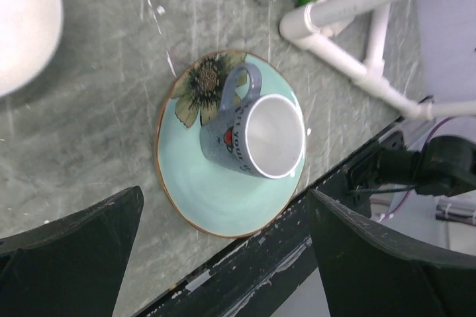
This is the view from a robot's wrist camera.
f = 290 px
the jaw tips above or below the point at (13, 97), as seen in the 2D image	below
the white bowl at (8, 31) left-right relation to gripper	left
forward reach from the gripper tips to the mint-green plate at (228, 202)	9 centimeters
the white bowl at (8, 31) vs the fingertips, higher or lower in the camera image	higher
